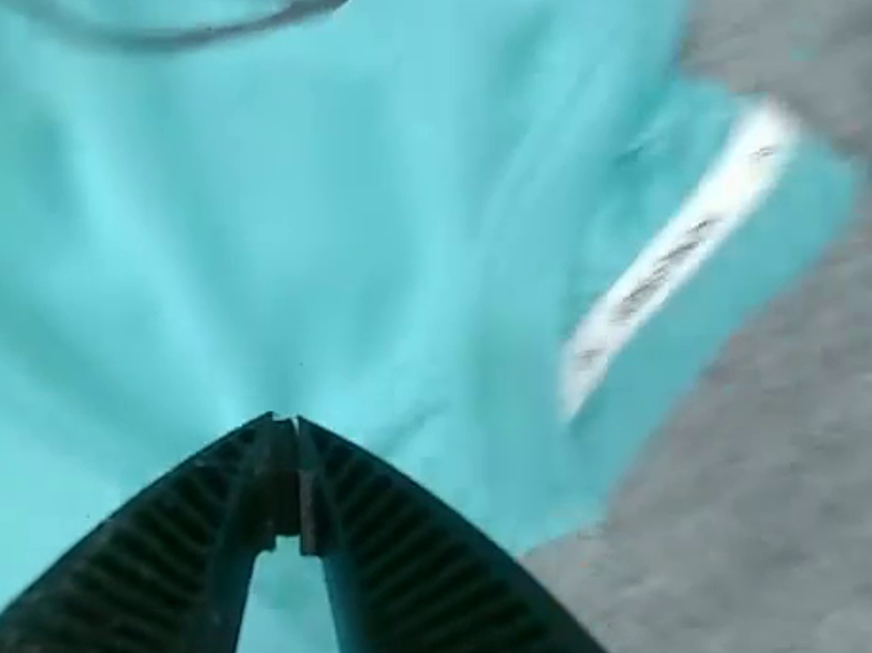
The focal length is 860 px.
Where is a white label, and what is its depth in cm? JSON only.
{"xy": [667, 269], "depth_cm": 19.7}
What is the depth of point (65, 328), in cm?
18.5
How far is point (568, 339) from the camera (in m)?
0.20
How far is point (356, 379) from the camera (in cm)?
19.7
